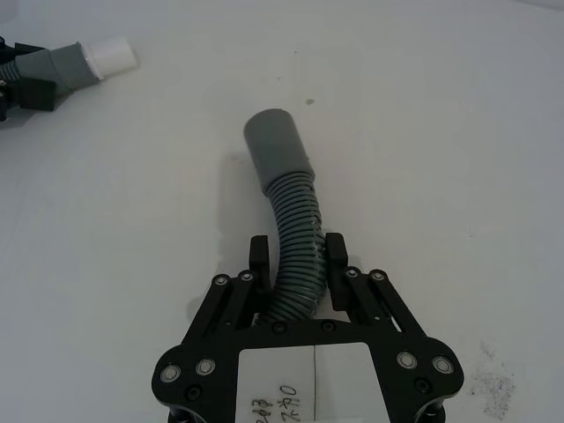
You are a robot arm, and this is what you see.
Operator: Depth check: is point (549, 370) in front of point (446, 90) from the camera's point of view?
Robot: Yes
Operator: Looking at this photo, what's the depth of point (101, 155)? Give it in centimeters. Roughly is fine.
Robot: 19 cm
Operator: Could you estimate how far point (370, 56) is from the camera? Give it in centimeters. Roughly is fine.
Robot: 22 cm
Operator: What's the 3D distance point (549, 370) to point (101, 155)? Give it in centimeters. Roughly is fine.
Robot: 24 cm
